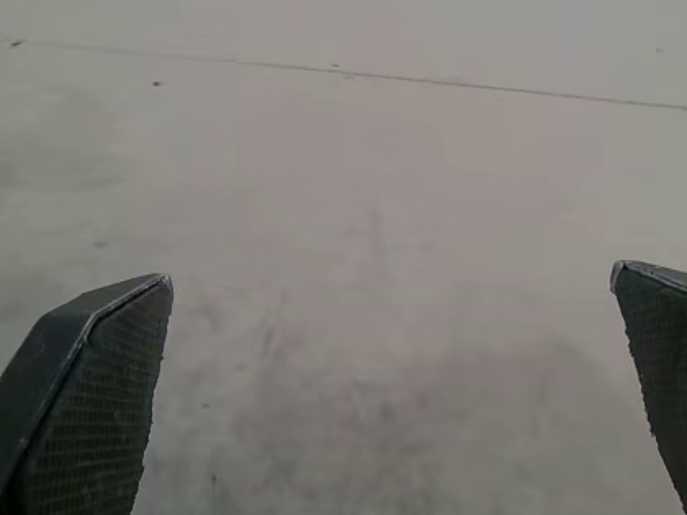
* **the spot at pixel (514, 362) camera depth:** 16 centimeters
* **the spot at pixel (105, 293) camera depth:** 9 centimeters
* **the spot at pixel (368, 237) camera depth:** 20 centimeters
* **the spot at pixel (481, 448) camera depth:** 14 centimeters
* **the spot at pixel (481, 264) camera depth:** 19 centimeters
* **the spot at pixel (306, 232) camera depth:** 20 centimeters
